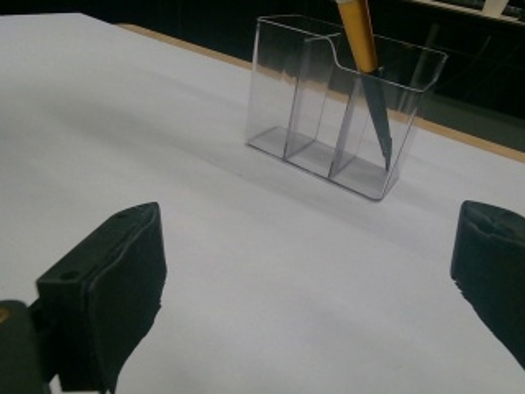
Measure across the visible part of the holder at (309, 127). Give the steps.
Physical span ≈ 12.6 cm
Edge pixels: (253, 63), (412, 128)
Span in the image = √((412 − 253)² + (128 − 63)²) = 172 px
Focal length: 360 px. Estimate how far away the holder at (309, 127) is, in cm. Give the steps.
Depth = focal length × physical span ÷ span in the image = 360 × 12.6 ÷ 172 = 26.4 cm
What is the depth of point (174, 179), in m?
0.254
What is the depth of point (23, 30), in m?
0.485
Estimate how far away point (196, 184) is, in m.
0.253
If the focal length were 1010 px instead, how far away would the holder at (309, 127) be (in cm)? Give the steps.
Depth = focal length × physical span ÷ span in the image = 1010 × 12.6 ÷ 172 = 74.0 cm
